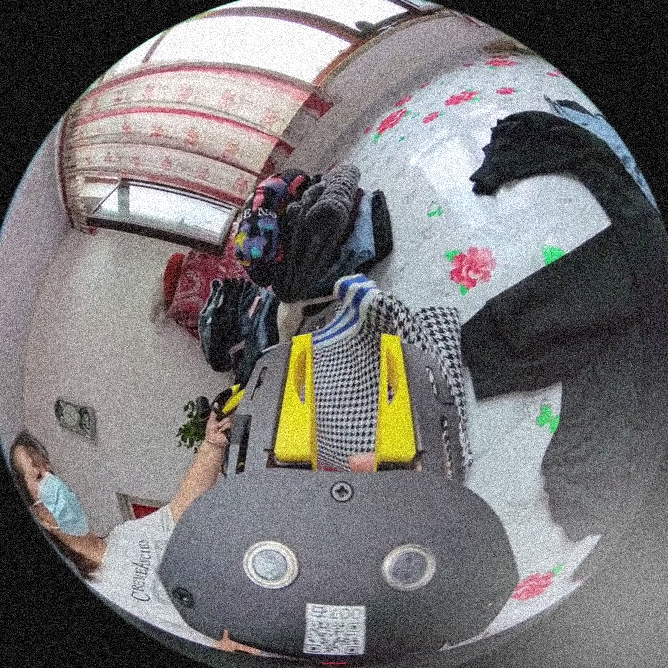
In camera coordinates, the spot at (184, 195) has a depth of 1047 millimeters.
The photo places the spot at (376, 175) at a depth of 514 millimeters.
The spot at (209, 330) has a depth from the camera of 595 millimeters.
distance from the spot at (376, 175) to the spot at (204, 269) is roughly 1249 millimeters
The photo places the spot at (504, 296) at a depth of 185 millimeters.
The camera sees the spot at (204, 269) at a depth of 1167 millimeters.
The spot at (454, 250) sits 277 millimeters from the camera.
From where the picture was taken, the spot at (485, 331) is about 209 millimeters away.
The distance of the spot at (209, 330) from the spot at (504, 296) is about 757 millimeters.
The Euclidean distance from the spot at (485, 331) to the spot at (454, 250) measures 160 millimeters.
